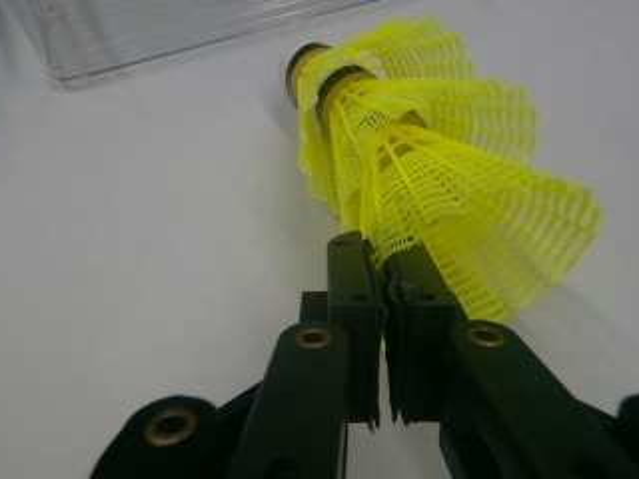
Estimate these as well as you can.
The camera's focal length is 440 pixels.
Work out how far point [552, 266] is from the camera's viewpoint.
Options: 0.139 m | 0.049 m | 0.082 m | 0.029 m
0.139 m
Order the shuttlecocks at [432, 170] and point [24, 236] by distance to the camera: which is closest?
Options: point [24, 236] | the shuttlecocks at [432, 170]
the shuttlecocks at [432, 170]
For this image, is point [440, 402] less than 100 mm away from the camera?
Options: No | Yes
Yes
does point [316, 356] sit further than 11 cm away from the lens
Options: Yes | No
No
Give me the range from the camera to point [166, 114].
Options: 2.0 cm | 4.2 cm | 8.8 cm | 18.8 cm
18.8 cm
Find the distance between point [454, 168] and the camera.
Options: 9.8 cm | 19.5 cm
9.8 cm
